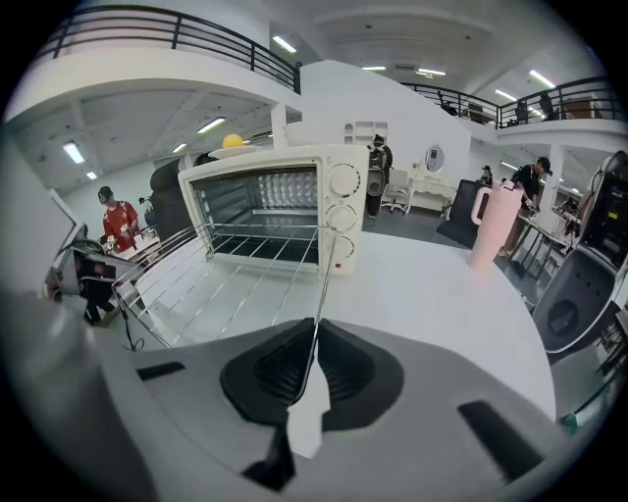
The surface at 226,293 or the surface at 420,316, farther from camera?
=> surface at 226,293
Check whether the distance from the camera to the surface at 381,230 is below 600 centimeters. Yes or no?
=> yes
If you measured straight from the surface at 381,230 to the surface at 267,155 with a ruler, what would you get? I need it in centimetres.
=> 242
Say the depth of the surface at 267,155. I need it in centimetres.
=> 22
What is the distance between the camera and the surface at 339,202? I need it in centimetres.
=> 24
What's the range from the camera to the surface at 368,351? I need it in centimetres.
=> 6
What distance is the surface at 384,307 from the camera at? I need it in centimetres.
=> 27
